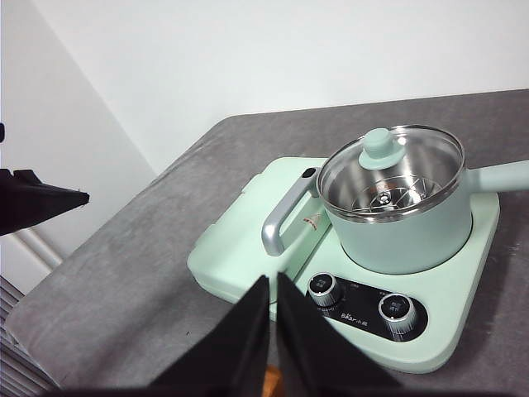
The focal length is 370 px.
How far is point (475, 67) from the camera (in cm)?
68.7
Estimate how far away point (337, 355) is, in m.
0.07
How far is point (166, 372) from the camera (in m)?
0.07
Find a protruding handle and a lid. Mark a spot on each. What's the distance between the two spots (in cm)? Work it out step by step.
Protruding handle: at (270, 237), depth ≈ 44.9 cm
Lid: at (397, 171), depth ≈ 40.5 cm
Difference in the image plane ≈ 15.8 cm
Depth difference = 44.9 - 40.5 = 4.4 cm
Straight-line distance = √(difference in the image plane² + depth difference²) = √(15.8² + 4.4²) = 16.4 cm
